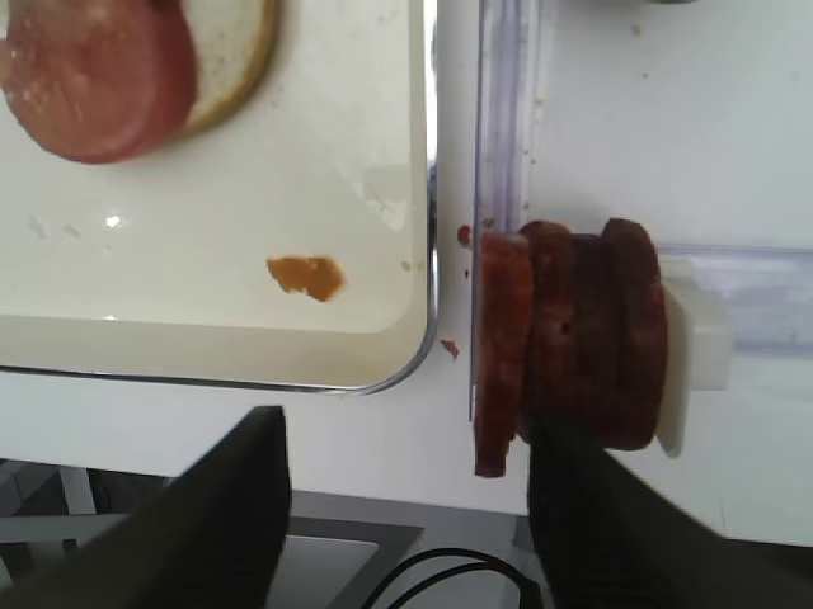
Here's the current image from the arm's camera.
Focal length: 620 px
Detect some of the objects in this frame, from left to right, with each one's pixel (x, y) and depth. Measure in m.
red meat slice: [92, 81]; 0.176 m
white tray: [153, 267]; 0.221 m
bread slice: [233, 39]; 0.175 m
red meat slice: [506, 278]; 0.139 m
red meat slice: [550, 381]; 0.146 m
red meat slice: [596, 325]; 0.145 m
red meat slice: [637, 272]; 0.148 m

